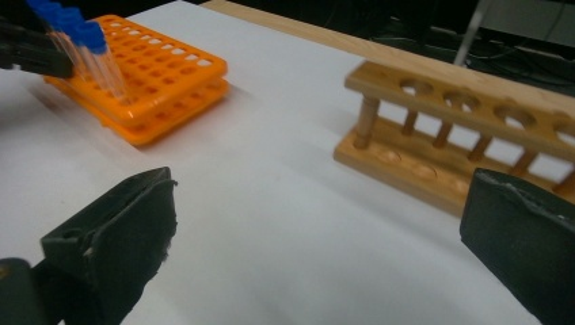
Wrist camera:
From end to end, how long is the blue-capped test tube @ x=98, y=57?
About 6.0 centimeters
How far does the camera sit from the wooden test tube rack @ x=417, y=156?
About 25.1 centimeters
